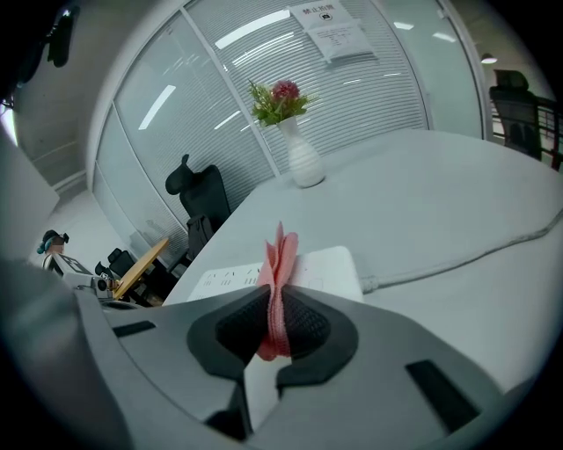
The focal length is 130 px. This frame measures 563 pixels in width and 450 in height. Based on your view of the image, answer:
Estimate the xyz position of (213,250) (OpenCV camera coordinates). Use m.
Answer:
(-0.181, 0.082, 0.339)

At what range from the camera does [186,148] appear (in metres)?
0.797

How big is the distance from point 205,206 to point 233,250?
692 millimetres

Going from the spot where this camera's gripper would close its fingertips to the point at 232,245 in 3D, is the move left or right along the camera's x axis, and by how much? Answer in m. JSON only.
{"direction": "left", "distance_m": 0.106}

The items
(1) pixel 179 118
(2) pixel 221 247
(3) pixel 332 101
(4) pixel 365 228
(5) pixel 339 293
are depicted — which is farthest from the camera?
(1) pixel 179 118

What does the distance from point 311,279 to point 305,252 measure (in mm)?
75

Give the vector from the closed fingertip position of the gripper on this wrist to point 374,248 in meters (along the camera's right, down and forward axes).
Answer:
(0.121, -0.020, 0.031)

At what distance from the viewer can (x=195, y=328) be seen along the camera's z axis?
0.042 meters

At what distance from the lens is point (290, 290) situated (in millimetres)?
90

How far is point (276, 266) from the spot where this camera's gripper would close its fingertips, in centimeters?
1.6

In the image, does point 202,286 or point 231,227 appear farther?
point 231,227

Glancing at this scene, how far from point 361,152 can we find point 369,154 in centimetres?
6.9

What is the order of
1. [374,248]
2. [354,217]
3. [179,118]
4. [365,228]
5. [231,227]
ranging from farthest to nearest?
[179,118], [231,227], [354,217], [365,228], [374,248]

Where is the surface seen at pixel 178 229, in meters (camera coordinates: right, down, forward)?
(-1.082, 0.093, 1.225)

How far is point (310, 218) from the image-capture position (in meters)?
0.255

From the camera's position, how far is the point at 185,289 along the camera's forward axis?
24.1 cm

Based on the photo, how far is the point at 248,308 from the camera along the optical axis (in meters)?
0.070

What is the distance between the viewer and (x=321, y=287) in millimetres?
103

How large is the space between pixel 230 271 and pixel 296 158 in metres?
0.329

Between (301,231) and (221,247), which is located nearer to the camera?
(301,231)

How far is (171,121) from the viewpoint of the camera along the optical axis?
688 millimetres

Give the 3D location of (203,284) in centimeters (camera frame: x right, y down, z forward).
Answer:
(-11.7, 9.8, 17.9)

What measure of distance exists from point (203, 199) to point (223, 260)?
707 mm

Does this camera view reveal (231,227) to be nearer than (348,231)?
No

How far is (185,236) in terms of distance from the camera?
4.128 ft

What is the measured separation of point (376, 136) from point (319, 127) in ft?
1.126

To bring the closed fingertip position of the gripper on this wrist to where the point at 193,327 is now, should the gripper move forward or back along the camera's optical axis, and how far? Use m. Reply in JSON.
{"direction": "back", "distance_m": 0.065}
